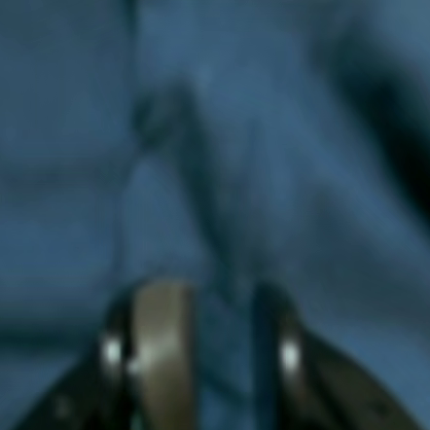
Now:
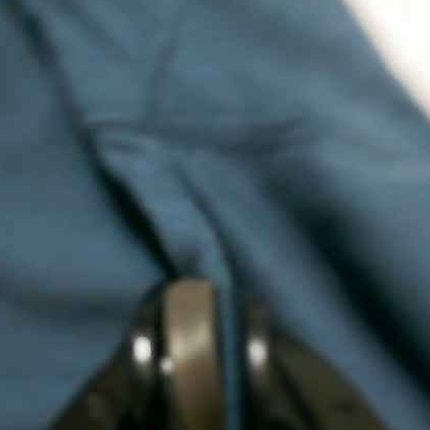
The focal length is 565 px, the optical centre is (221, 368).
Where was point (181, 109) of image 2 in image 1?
out of view
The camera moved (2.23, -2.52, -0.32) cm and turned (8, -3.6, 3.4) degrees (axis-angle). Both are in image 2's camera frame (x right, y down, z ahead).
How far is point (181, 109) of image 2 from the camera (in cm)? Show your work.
Match in image 1: out of view, so can't triangulate
Depth ≈ 13.6 cm
